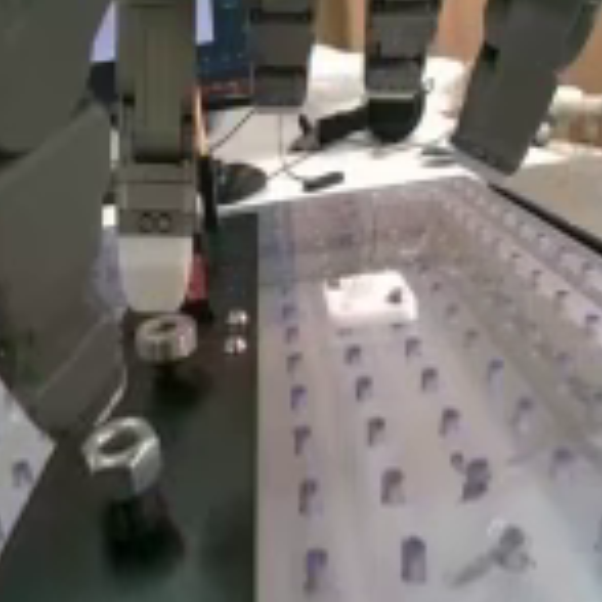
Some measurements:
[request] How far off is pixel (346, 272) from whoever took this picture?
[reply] 31.5 centimeters.
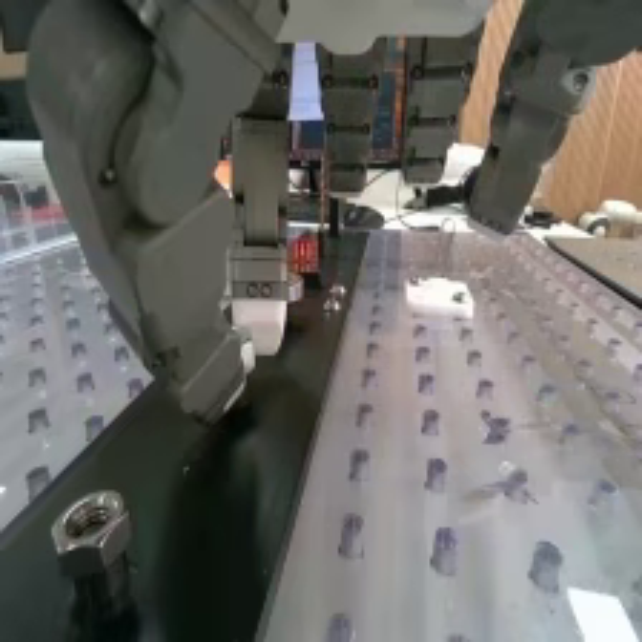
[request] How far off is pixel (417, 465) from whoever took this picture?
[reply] 12.6 centimeters.
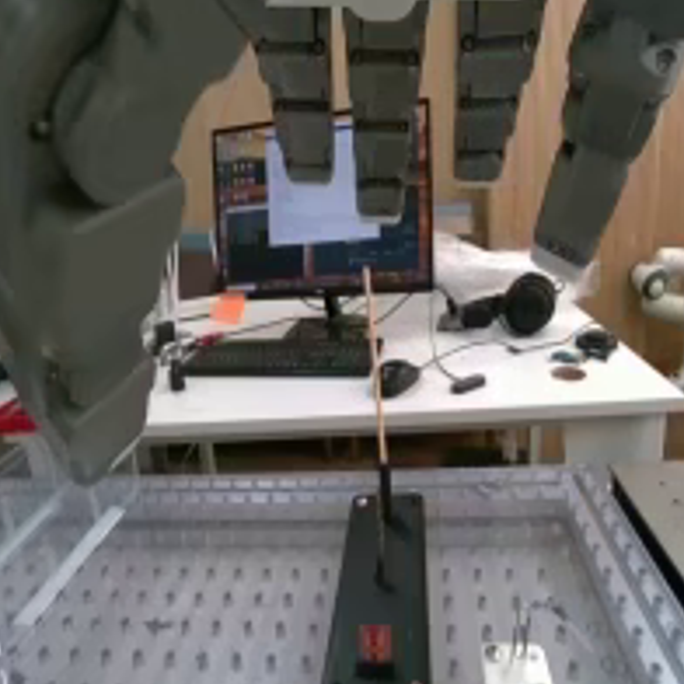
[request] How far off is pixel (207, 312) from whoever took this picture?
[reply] 148.4 centimeters.
